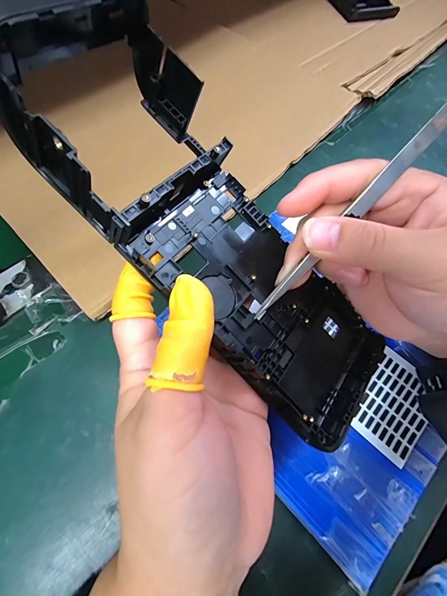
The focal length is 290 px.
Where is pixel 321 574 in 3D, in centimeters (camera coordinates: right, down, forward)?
(5.8, 16.3, 19.0)

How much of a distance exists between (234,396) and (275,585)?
128 millimetres

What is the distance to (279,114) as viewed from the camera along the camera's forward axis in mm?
338

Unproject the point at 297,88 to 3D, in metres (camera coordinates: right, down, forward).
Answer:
(0.090, -0.260, 0.350)

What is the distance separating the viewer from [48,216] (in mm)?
253

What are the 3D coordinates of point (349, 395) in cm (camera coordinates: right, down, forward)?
(6.5, 5.0, 16.0)

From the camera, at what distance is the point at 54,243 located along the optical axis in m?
0.244

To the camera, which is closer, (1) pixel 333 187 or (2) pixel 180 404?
(2) pixel 180 404

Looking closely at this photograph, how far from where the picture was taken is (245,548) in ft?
0.366

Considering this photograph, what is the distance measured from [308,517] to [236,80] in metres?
0.443

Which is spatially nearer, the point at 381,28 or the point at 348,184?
the point at 348,184

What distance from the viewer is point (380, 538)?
189mm

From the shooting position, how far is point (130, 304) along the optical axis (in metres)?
0.132

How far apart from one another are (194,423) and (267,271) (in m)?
0.090

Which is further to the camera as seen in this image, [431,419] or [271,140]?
[271,140]

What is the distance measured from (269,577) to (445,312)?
0.180m

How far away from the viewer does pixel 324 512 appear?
0.192 m

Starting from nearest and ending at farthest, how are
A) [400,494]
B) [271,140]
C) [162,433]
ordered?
[162,433] < [400,494] < [271,140]

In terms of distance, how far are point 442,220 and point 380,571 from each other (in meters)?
0.198

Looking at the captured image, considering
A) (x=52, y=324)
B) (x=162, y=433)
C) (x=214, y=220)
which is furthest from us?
(x=52, y=324)

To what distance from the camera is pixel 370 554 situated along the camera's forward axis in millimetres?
186

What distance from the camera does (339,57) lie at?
1.208 ft

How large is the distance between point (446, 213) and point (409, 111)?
33.2cm
